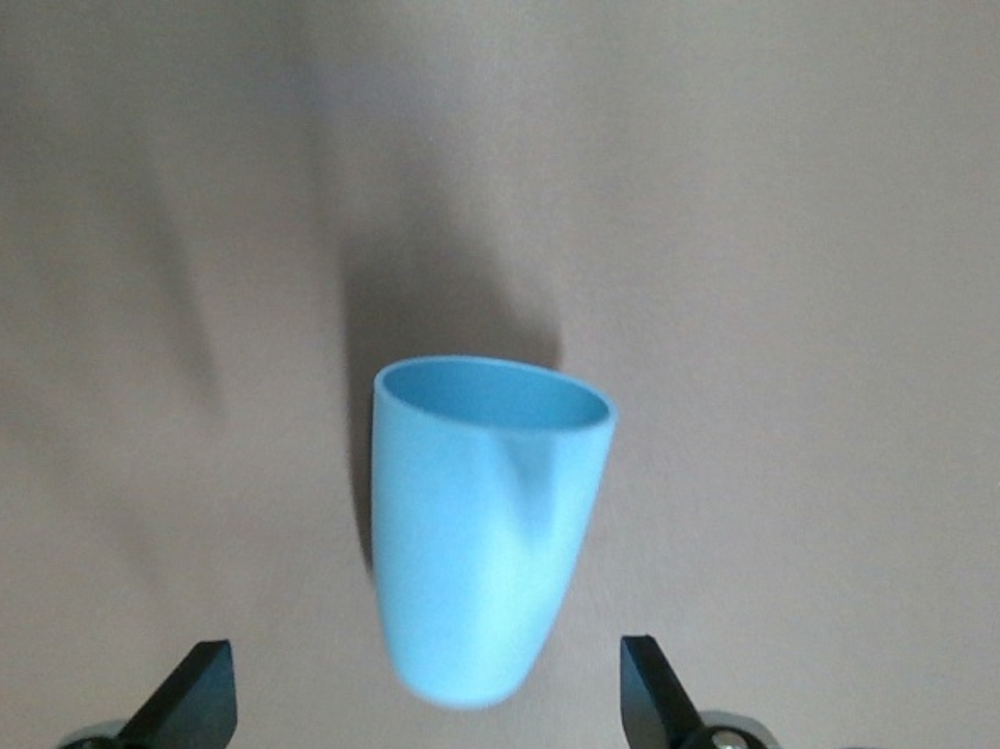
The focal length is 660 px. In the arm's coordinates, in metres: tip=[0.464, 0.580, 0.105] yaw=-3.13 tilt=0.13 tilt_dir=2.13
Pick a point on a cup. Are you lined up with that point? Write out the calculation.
Cup: pixel (477, 543)
Going straight down, the gripper lands at: (427, 581)
Error right in the picture ~ 0.015 m
Error up in the picture ~ 0.015 m
Picture right, in the arm's axes = (cos(yaw), sin(yaw)) = (cos(-3.13), sin(-3.13)) = (-1.000, -0.012)
Picture up, in the arm's axes = (-sin(yaw), cos(yaw)) = (0.012, -1.000)
Move = error right * picture right + error up * picture up = 0.015 * (-1.000, -0.012) + 0.015 * (0.012, -1.000) = (-0.015, -0.015) m
Goal = tip + move = (0.464, 0.580) + (-0.015, -0.015) = (0.449, 0.565) m
Length of the move = sqrt((-0.015)**2 + (-0.015)**2) = 0.021 m
Lined up (within 0.02 m)? 0.021 >= 0.02, so no
